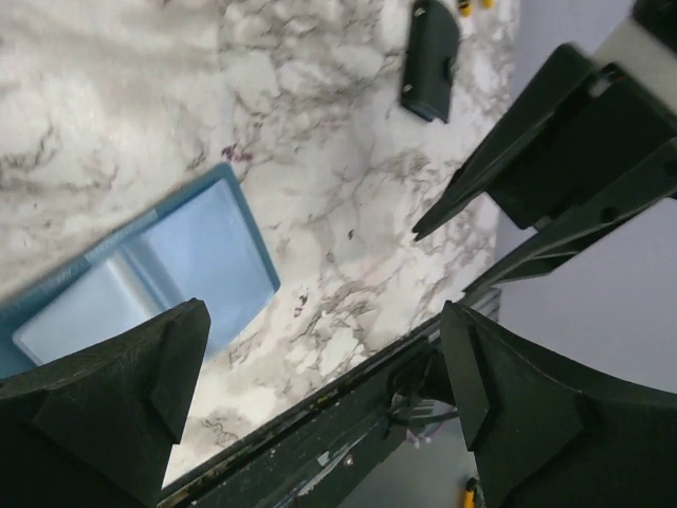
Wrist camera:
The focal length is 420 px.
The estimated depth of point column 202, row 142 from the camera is 24.6 centimeters.
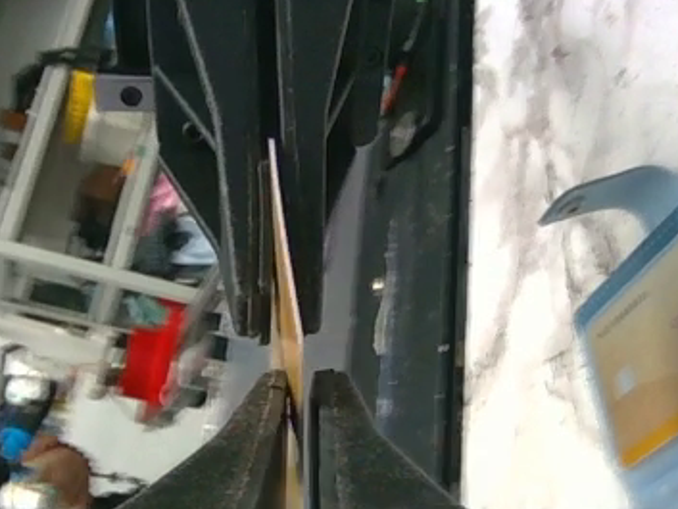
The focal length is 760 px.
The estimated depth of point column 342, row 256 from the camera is 56.5 centimeters.
